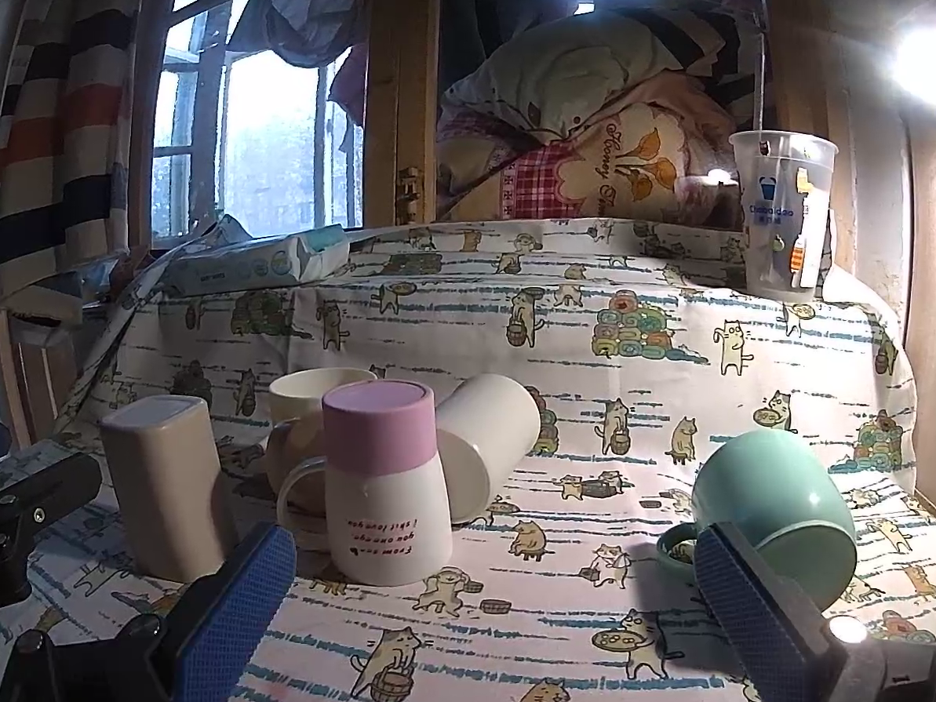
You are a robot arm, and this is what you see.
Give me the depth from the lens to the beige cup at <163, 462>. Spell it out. Twenty-two centimetres.
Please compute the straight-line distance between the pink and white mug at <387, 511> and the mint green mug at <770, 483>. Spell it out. Twenty centimetres.
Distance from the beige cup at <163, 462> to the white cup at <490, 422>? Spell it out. Twenty-two centimetres.
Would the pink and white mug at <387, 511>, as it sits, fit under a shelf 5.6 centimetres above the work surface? No.
